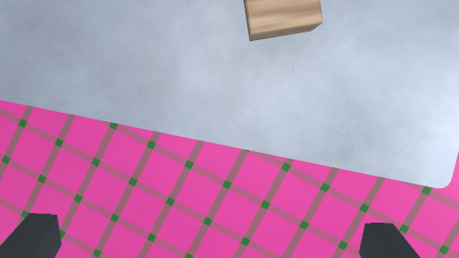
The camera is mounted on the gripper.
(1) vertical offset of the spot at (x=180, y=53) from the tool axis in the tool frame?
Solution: 1.0 cm up
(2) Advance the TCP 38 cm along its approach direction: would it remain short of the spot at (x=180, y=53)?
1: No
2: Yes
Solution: 1
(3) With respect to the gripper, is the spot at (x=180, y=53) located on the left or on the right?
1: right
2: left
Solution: 2
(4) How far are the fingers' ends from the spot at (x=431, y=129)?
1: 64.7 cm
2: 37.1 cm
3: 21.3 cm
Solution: 3
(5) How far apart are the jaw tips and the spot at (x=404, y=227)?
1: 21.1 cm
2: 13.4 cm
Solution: 1
